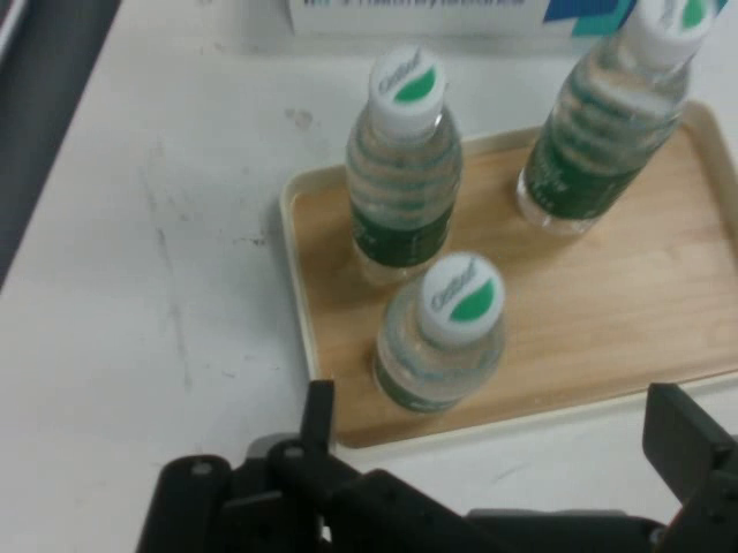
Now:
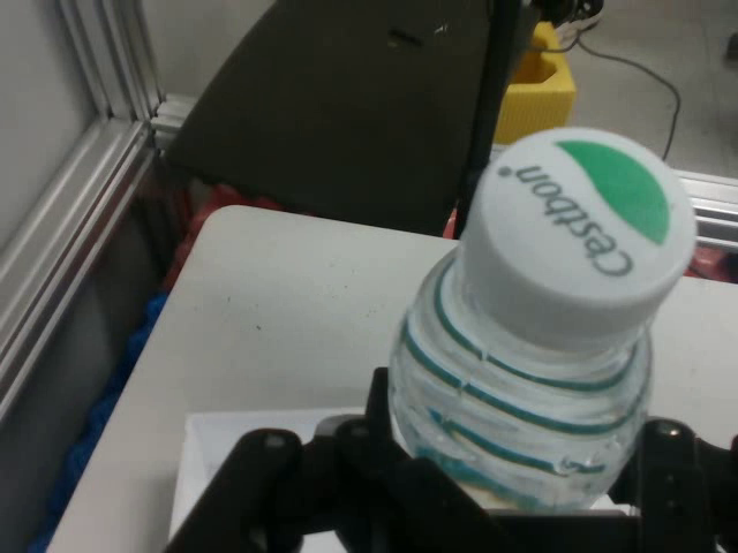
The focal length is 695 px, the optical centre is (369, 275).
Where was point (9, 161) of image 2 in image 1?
out of view
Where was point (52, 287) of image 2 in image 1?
out of view
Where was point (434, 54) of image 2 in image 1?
out of view
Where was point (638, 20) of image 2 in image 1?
out of view
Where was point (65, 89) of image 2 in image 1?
out of view
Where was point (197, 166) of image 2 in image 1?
out of view
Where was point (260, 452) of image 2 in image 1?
on the gripper
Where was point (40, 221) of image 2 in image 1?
out of view
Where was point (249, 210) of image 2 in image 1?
out of view
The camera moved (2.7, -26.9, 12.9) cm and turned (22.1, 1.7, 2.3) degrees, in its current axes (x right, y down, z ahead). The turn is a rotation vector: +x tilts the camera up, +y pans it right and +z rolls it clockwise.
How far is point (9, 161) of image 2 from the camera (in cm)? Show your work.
In image 1: out of view, so can't triangulate
Depth by eye ≈ 63.8 cm
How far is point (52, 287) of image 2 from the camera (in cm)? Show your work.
In image 1: out of view, so can't triangulate
Depth by eye ≈ 63.1 cm
